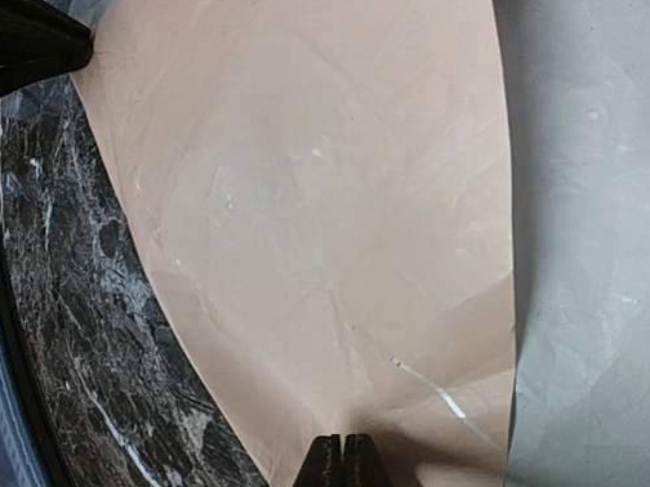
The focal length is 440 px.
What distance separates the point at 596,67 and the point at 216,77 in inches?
4.04

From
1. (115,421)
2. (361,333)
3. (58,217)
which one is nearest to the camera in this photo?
(361,333)

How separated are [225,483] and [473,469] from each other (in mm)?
82

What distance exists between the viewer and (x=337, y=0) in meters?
0.097

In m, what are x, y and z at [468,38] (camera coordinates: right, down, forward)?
(0.029, -0.041, 0.079)

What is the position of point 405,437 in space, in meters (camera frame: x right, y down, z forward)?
(0.017, 0.042, 0.088)

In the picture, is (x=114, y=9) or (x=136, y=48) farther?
(x=114, y=9)

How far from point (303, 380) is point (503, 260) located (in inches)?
2.17

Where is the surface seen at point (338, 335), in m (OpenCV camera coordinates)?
(0.003, 0.021, 0.097)

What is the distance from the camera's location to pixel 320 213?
0.100 metres

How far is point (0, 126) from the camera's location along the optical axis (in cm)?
30.8

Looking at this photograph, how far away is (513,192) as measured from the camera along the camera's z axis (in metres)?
0.077

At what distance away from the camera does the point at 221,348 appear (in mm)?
120

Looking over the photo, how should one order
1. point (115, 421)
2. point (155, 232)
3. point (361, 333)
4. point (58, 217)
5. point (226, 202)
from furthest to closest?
point (58, 217) → point (115, 421) → point (155, 232) → point (226, 202) → point (361, 333)

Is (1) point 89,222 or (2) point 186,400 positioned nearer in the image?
(2) point 186,400

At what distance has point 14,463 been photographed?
253 millimetres

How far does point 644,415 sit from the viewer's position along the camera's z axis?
0.063 m

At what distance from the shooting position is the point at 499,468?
0.077 m

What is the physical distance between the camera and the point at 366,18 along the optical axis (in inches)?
3.63

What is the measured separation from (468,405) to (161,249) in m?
0.104

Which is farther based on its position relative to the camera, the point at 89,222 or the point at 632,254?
the point at 89,222

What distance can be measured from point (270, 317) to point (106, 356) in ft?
0.334
